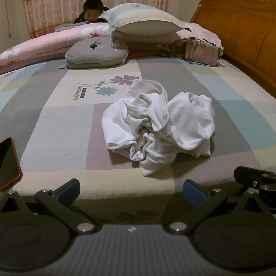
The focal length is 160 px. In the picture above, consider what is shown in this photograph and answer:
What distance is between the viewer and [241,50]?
819 mm

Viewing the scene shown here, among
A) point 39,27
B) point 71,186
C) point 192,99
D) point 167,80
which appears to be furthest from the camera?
point 39,27

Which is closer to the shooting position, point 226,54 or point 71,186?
point 71,186

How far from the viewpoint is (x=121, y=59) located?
2.273 ft

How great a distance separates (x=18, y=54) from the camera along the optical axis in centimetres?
75.4

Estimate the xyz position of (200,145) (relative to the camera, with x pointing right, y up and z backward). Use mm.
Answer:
(125, -14, -301)

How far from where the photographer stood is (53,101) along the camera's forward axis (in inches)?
18.59

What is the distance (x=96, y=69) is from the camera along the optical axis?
0.672 meters

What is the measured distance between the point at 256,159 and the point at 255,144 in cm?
5.5

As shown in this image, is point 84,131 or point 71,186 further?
point 84,131

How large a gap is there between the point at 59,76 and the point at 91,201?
61.4 cm

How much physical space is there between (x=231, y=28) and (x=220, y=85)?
77.4cm

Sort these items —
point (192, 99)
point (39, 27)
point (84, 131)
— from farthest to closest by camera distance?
point (39, 27) > point (84, 131) > point (192, 99)

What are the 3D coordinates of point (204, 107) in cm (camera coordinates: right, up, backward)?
(14.6, 6.8, -32.4)

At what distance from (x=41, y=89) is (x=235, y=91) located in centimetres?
82.8

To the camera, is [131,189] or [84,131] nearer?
[131,189]

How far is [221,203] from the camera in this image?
7.8 cm

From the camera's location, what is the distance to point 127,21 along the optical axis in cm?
62.2

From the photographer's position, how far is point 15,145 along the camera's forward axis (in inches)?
13.05

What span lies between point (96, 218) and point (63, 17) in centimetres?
266.7

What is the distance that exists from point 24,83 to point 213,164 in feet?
2.825

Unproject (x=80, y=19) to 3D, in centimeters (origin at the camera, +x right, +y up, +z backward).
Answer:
(-52.2, 112.7, -111.8)

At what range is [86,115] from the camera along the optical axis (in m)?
0.419
